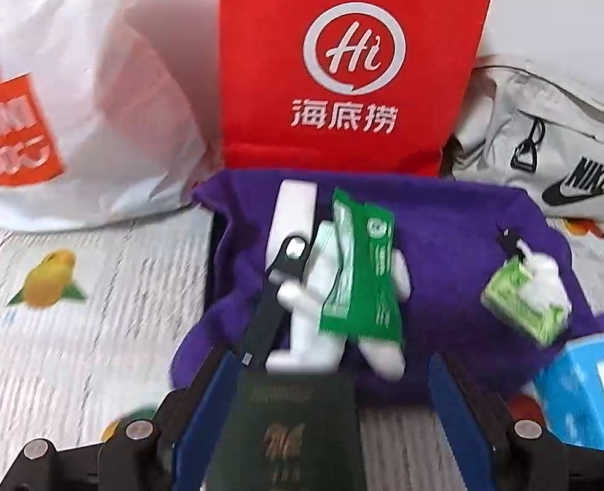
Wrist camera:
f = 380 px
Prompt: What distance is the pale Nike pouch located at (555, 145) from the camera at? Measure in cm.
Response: 34.5 centimeters

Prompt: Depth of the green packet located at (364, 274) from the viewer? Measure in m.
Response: 0.245 meters

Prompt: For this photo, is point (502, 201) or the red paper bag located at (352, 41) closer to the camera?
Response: The red paper bag located at (352, 41)

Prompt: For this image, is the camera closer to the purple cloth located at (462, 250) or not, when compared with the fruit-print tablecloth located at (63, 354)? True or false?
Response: False

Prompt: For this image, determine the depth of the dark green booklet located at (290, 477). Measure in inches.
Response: 5.9 inches

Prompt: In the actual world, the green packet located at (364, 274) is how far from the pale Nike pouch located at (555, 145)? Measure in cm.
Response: 29.4 centimeters

